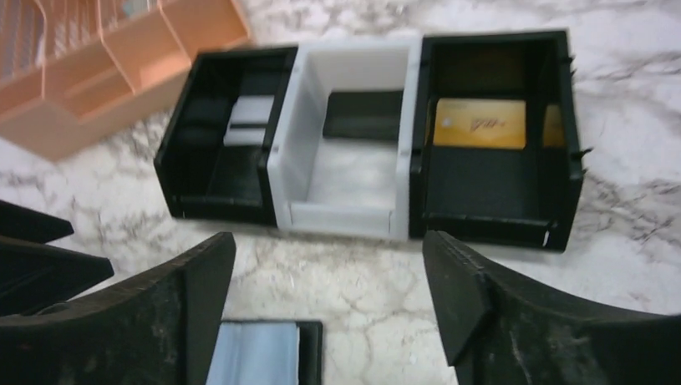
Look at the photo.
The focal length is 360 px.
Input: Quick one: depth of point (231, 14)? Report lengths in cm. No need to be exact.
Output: 47 centimetres
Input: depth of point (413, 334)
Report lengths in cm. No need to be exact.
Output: 30 centimetres
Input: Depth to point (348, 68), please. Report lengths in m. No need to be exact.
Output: 0.37 metres
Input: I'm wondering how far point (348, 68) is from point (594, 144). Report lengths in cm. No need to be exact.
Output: 25 centimetres
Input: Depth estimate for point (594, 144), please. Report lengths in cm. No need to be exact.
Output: 33 centimetres
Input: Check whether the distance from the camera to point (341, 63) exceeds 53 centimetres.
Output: nope
